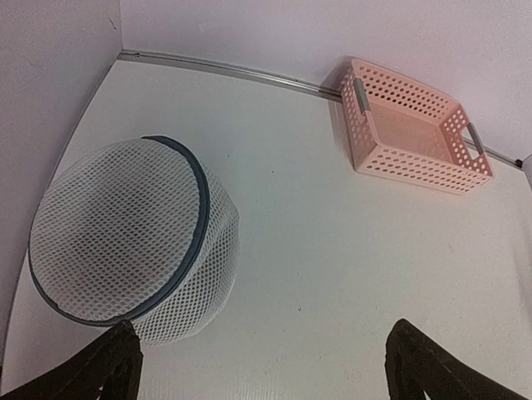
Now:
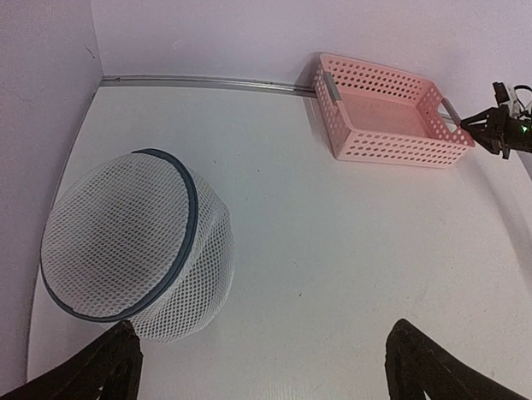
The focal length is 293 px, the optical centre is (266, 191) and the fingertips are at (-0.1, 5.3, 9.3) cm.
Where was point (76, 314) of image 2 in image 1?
[62, 312]
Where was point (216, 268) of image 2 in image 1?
[218, 275]
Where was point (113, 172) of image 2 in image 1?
[119, 157]
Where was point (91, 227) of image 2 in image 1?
[88, 215]
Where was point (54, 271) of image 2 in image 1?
[41, 259]
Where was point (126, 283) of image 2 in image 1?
[119, 287]
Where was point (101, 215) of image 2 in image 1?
[100, 203]
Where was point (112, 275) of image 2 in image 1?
[105, 275]
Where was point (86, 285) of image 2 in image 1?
[75, 282]
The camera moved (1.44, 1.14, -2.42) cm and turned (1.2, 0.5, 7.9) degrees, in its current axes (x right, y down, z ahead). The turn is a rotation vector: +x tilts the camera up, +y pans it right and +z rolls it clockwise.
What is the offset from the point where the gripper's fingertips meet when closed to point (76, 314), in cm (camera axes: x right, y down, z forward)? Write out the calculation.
Match in image 1: (62, 312)
Lens distortion: too large to triangulate
Estimated depth ≈ 17.3 cm
Right of the camera ≈ -14.2 cm
Down from the camera ≈ 9.1 cm
From the fingertips = (right, down, depth) - fingertips = (-14.2, 9.1, 17.3) - (-0.1, 5.3, 9.3) = (-14.1, 3.8, 8.0) cm
Would the fingertips close on that exact spot? no
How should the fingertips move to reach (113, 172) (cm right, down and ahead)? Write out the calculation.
Match in image 1: (119, 157)
Lens distortion: noticeable, but triangulation still works here
With the camera's turn undone = (119, 157) rotated by (-1.2, -0.5, -7.9) degrees = (113, 184)
Disparity in y = 184 - 172 = 12 px
Pixels from centre = 184 - 191 = -7 px
Depth = (focal length × move down - pixels from centre × move ahead) / disparity = (293 × 1.14 - (-7) × (-2.42)) / 12 = (334.02 - 16.94) / 12 = 317.08 / 12 = 26.4 cm
Right of the camera ≈ -15.3 cm
Down from the camera ≈ -1.9 cm
From the fingertips = (right, down, depth) - fingertips = (-15.3, -1.9, 26.4) - (-0.1, 5.3, 9.3) = (-15.2, -7.2, 17.1) cm
Would the fingertips close on that exact spot? no
